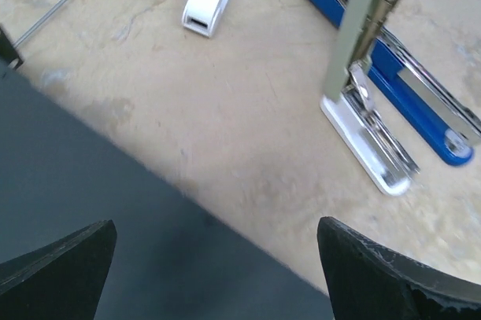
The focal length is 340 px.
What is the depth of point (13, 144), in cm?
19.7
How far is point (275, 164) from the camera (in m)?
0.277
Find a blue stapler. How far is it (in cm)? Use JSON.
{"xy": [450, 127], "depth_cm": 30.9}
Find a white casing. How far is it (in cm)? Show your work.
Location: (338, 112)
Opposite edges: (324, 95), (402, 194)
Apparent size = √((402 − 324)² + (194 − 95)²) = 126 px
Real size ≈ 10.8 cm
Depth = focal length × real size / apparent size = 340 × 10.8 / 126 = 29.1 cm
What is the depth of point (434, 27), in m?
0.368
